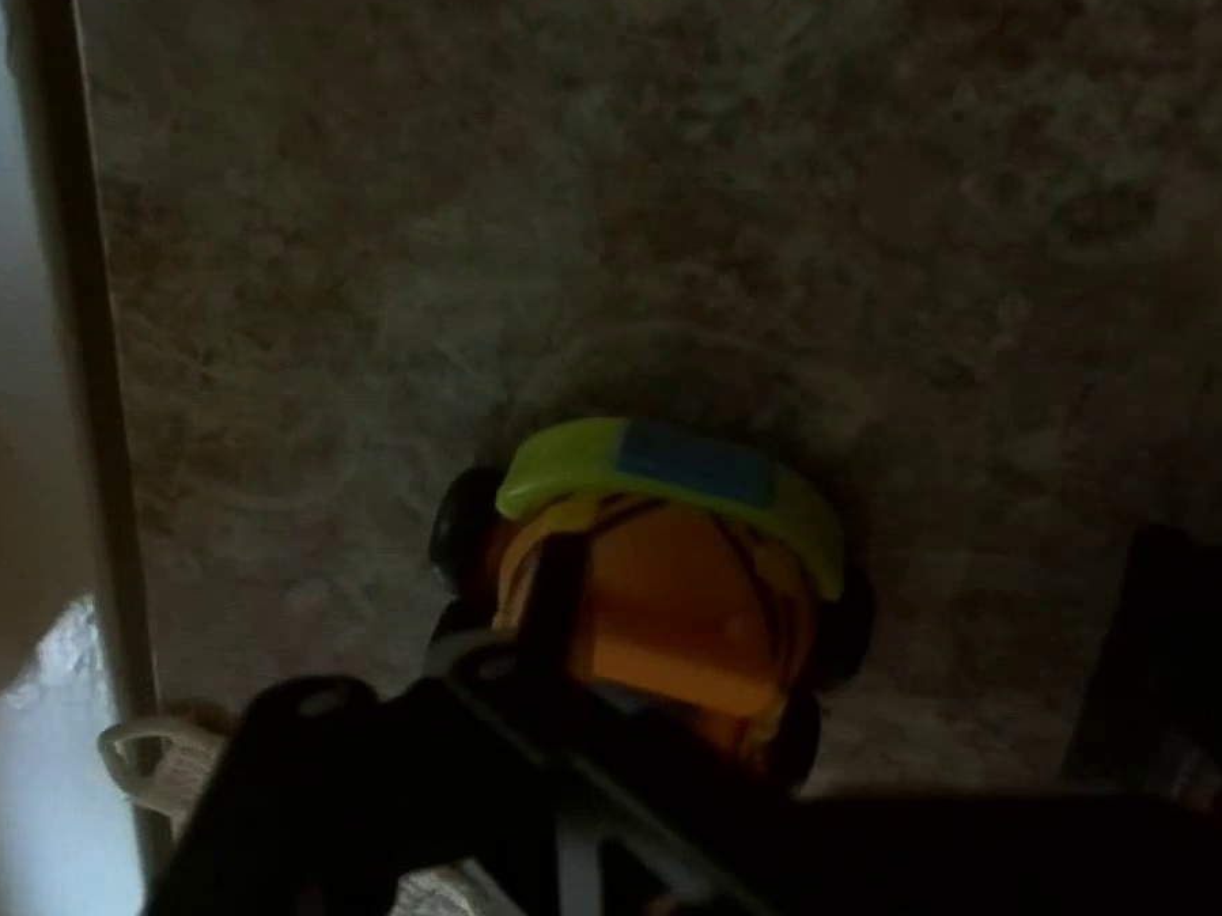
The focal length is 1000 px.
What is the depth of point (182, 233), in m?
0.211
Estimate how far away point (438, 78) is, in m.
0.184
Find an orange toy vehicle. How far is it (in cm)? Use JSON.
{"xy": [727, 605], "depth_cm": 18.1}
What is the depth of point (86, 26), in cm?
18.8
